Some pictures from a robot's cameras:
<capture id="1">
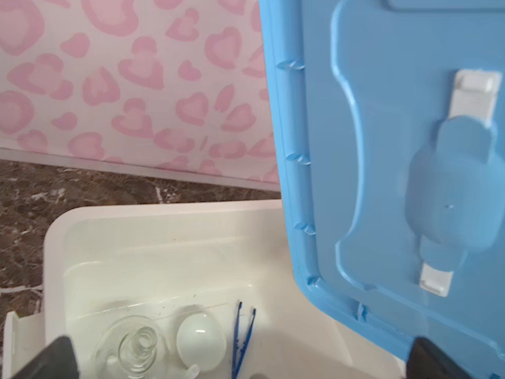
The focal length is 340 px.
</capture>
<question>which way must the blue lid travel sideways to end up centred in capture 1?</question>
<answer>left</answer>
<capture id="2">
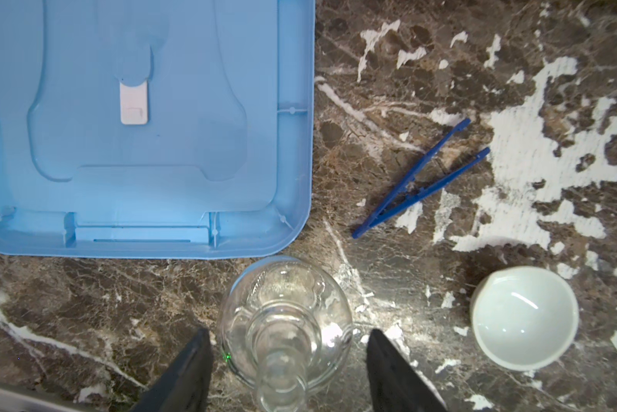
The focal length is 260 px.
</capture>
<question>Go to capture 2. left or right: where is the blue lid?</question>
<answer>left</answer>
